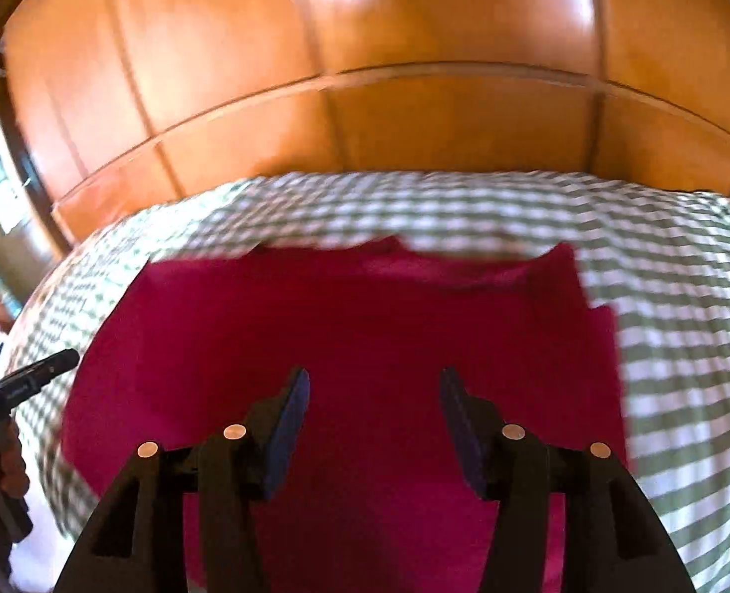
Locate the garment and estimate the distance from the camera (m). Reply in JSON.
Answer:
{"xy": [355, 324], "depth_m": 0.192}

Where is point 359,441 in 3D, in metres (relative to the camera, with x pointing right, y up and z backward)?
(-0.003, -0.073, -0.144)

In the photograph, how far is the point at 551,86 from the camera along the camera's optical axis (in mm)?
278

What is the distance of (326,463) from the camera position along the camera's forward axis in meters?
0.137

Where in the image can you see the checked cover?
(689, 324)

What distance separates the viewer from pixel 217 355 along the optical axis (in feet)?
0.622

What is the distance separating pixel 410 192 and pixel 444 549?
12.81 inches

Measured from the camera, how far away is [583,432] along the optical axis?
0.126m

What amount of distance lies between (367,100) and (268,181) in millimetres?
201

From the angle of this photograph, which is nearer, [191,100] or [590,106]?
[590,106]

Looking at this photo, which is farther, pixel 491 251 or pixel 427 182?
pixel 427 182

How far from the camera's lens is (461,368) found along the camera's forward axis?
16.4cm

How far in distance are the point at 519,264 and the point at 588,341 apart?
77 mm

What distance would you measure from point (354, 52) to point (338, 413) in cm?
42.0

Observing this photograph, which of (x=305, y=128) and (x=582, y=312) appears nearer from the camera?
(x=582, y=312)

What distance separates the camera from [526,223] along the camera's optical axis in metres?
0.260

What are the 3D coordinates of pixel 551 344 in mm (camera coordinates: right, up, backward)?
(114, -29, -162)

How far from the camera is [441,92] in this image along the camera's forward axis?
0.335m

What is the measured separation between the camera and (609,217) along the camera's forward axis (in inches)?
9.88
